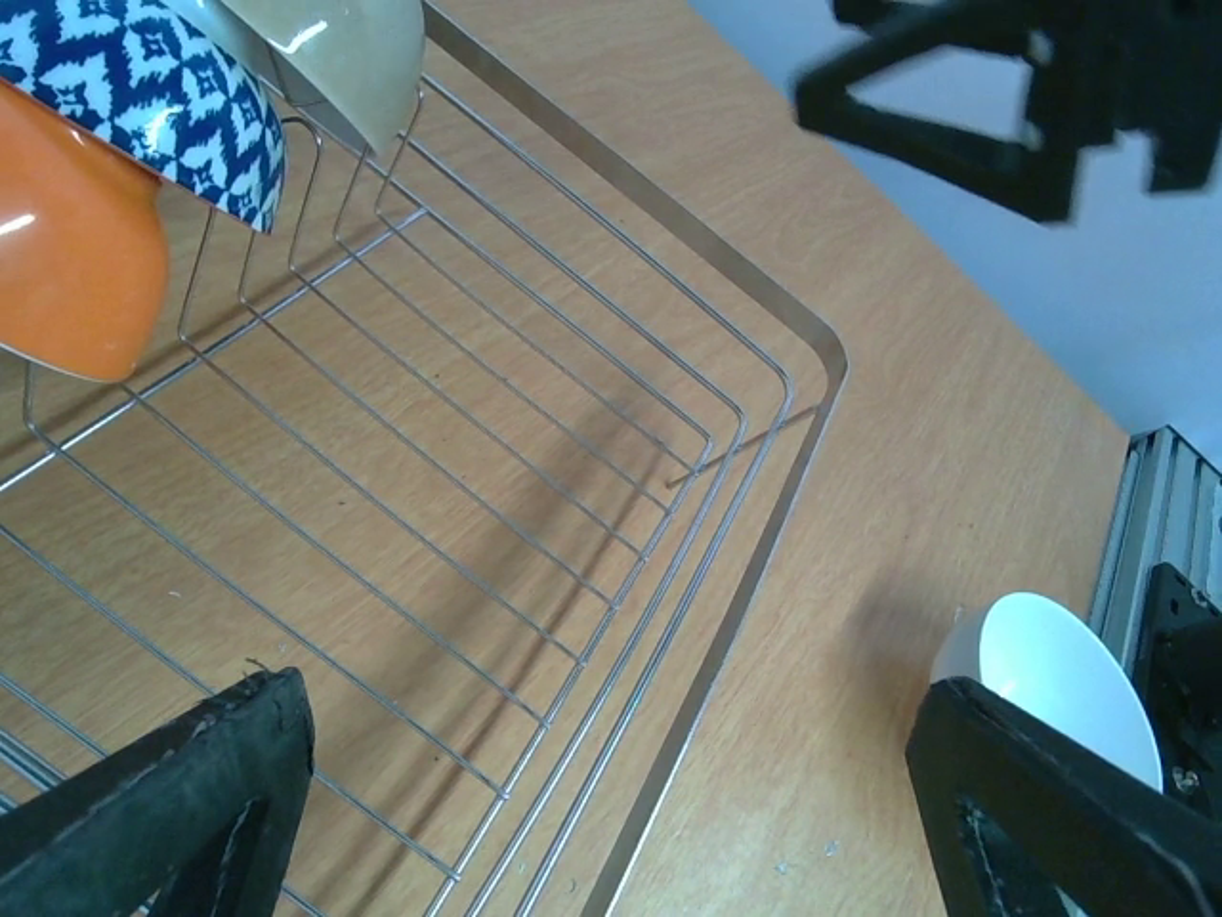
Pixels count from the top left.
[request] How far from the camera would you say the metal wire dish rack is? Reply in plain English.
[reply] About 36.1 cm.
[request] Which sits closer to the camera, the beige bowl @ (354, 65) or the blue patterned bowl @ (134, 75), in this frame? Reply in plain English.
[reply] Pretty sure it's the blue patterned bowl.
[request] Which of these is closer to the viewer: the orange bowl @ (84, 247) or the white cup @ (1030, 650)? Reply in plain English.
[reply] Looks like the orange bowl.
